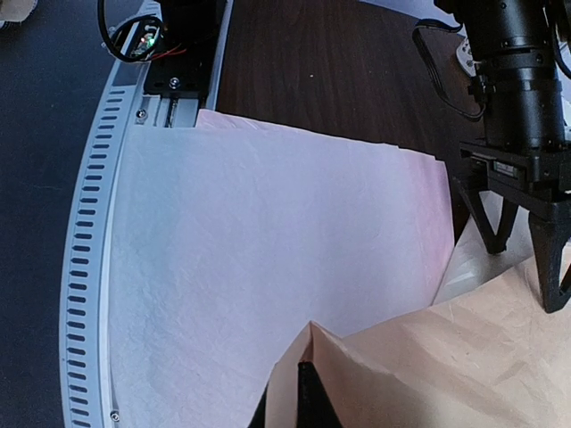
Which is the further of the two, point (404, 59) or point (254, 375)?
point (404, 59)

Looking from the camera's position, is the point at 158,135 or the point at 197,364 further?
the point at 158,135

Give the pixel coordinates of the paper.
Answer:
(375, 366)

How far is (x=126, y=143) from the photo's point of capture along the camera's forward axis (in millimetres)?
234

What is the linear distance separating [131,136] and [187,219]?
93 millimetres

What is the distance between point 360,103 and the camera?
0.33 m

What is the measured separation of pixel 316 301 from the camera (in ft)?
0.78

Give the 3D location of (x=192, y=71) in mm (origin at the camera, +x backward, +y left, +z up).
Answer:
(-289, 105, 150)

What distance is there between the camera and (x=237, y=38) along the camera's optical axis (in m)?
0.33

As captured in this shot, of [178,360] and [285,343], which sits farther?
[285,343]

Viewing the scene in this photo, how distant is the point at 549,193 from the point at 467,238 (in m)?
0.18

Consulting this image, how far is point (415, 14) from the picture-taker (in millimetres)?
438

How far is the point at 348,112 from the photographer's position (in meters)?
0.32

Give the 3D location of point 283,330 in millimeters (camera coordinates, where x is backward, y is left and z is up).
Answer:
(-223, 5, -92)

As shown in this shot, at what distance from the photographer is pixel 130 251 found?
20.8cm

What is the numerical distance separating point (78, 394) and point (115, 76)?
0.32 meters

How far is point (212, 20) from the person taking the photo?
0.29 m

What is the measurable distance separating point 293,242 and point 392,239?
0.317 ft
